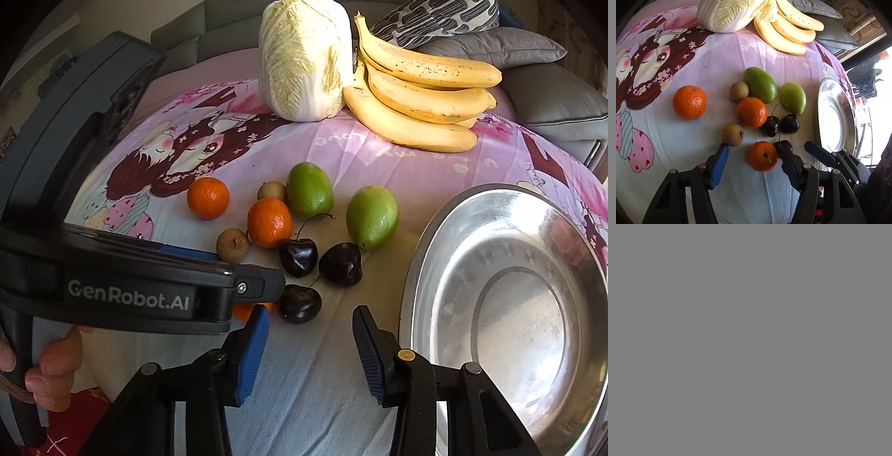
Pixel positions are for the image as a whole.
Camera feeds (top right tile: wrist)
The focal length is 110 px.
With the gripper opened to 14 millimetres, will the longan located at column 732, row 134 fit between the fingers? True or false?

false

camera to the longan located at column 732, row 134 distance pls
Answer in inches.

Around 4.3 inches.

